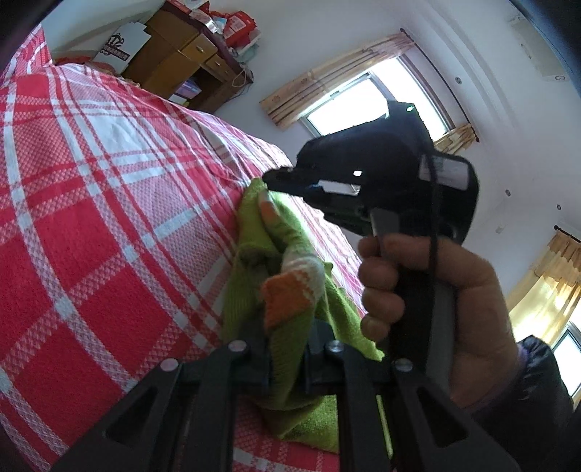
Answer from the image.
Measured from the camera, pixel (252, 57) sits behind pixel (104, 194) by 1549 millimetres.
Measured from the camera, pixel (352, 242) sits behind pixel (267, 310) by 2183 millimetres.
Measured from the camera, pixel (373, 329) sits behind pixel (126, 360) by 51 millimetres.
